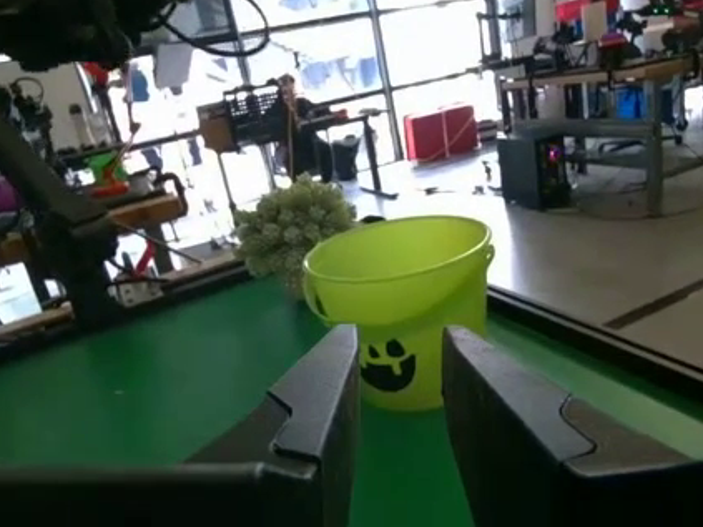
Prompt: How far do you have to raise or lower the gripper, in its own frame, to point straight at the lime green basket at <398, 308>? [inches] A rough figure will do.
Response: Move 3 in down.

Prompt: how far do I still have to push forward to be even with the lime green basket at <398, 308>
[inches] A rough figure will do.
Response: That'd be 8 in.

